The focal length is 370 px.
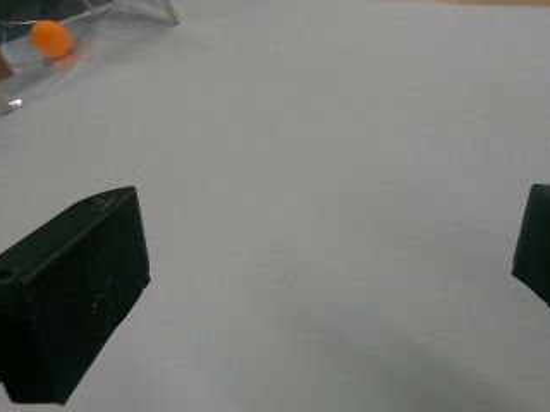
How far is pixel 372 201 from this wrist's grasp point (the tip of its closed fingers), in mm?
81

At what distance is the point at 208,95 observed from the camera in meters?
0.315

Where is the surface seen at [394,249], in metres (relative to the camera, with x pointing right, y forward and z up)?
(0.053, 0.162, -0.019)

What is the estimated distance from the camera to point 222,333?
0.153m

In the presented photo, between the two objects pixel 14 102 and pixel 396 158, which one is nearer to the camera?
pixel 396 158

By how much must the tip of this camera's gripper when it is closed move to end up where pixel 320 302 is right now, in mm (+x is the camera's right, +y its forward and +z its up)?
(1, 41, -33)

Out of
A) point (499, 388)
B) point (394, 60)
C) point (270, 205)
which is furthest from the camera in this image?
point (394, 60)

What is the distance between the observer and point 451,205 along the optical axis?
0.172 meters

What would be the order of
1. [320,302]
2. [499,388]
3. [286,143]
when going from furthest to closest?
[286,143], [320,302], [499,388]

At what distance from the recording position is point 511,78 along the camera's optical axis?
23.8 cm

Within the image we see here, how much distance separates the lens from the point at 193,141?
0.267 m

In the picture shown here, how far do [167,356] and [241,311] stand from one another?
0.109ft

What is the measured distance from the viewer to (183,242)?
0.196 m

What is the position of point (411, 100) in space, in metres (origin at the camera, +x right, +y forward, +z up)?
(0.092, 0.244, 0.071)

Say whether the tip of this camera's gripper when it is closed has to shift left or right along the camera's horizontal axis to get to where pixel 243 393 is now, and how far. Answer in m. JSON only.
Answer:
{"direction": "left", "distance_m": 0.029}

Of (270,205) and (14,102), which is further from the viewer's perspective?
(14,102)

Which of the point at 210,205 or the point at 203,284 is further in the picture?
the point at 210,205

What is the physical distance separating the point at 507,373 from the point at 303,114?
0.196 metres

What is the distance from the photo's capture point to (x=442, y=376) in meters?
0.121

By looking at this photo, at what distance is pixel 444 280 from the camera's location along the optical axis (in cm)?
14.5

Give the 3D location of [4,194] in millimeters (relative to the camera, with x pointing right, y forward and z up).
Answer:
(-185, 269, 8)

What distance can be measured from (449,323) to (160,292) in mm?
124

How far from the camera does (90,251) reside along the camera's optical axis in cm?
7.0

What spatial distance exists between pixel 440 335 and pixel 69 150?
287 mm

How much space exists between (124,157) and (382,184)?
181 mm

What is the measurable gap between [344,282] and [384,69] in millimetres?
197

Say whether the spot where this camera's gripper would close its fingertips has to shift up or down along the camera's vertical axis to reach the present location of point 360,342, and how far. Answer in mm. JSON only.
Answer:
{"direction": "down", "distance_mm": 44}
